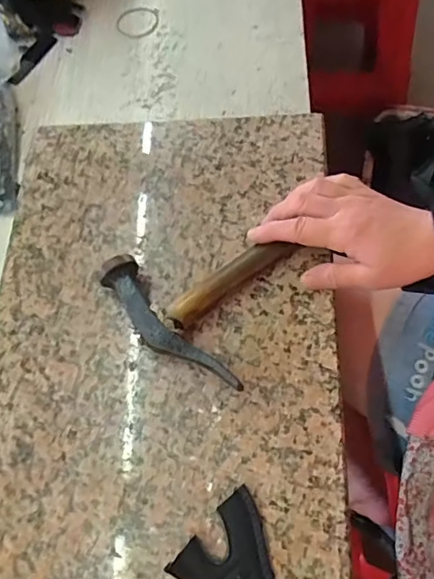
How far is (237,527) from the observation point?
339 mm

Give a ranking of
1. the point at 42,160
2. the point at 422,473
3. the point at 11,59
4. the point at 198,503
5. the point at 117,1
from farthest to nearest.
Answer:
1. the point at 117,1
2. the point at 11,59
3. the point at 42,160
4. the point at 422,473
5. the point at 198,503

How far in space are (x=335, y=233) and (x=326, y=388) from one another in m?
0.124

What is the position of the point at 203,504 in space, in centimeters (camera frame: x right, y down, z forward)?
(-0.8, 16.1, 35.6)

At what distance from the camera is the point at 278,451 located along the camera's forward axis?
1.189ft

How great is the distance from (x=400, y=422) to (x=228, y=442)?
22.1 cm

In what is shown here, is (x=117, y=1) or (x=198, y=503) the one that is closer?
(x=198, y=503)

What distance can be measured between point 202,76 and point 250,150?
0.498ft

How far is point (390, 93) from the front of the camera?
148.3 centimetres

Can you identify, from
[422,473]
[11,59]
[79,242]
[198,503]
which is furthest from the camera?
[11,59]

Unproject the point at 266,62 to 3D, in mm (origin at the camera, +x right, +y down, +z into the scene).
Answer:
(62, -258, 584)

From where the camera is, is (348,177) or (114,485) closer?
(114,485)

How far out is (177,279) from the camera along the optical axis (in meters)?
0.444

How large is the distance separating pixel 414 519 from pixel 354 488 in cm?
31.1

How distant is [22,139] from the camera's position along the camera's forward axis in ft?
1.936

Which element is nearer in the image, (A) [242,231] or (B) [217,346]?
(B) [217,346]

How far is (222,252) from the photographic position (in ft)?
1.469

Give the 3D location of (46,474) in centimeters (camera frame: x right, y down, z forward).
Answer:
(-12.8, 14.4, 38.7)

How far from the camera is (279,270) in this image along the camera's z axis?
1.411ft

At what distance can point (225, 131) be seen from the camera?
510mm

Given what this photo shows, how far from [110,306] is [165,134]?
0.624 feet

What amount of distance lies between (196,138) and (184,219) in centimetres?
9.7

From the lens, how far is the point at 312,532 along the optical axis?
334 mm
